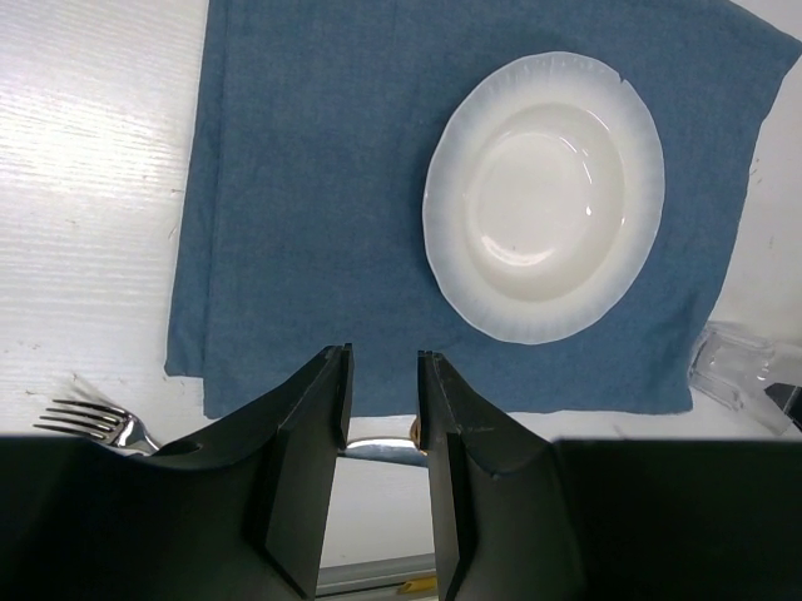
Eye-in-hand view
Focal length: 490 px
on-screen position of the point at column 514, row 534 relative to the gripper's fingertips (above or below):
Below.
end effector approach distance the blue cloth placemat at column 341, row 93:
22.5 cm.
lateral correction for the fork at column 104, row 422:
Left.
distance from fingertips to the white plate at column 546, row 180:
28.8 cm.
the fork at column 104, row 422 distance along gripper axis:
6.1 cm.
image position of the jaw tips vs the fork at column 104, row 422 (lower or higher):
Higher.
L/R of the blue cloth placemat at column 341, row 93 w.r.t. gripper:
Left.
